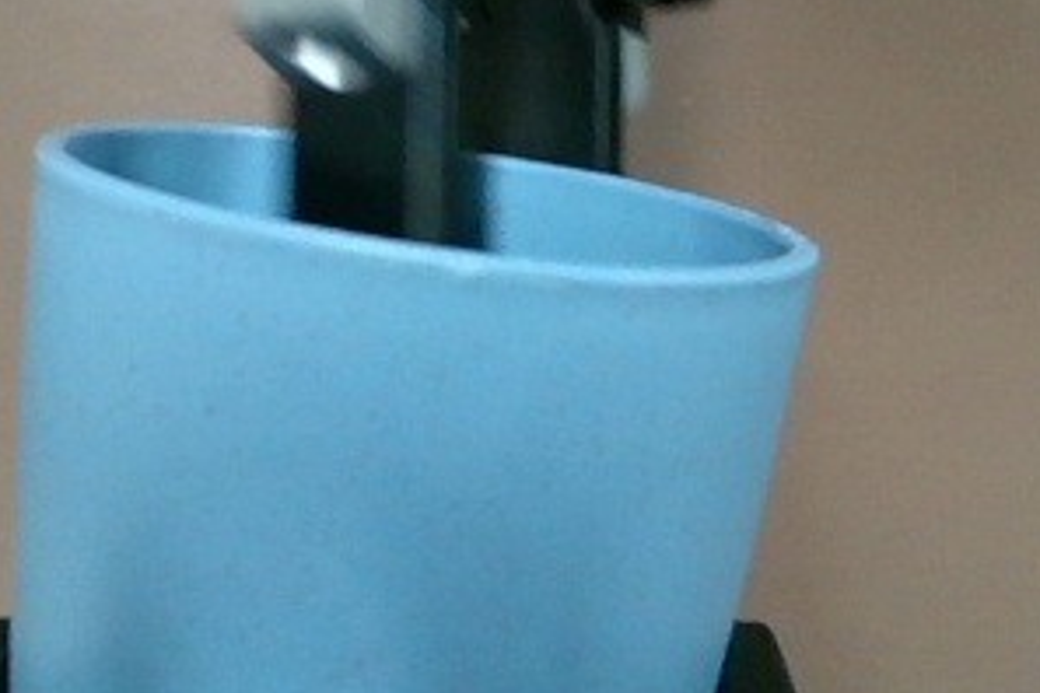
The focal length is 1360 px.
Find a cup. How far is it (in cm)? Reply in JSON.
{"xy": [386, 516], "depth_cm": 10.7}
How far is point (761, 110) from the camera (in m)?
0.57
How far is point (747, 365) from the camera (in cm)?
11.7
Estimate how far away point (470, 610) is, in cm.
11.0
